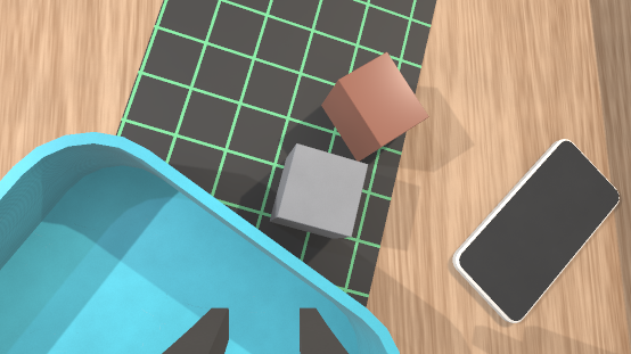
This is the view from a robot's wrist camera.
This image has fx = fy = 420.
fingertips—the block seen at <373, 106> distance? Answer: About 18.7 cm straight-line.
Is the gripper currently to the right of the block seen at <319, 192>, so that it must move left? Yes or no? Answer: no
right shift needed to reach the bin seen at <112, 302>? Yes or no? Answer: no
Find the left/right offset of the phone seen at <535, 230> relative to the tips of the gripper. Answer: 21.6 cm to the right, more or less.
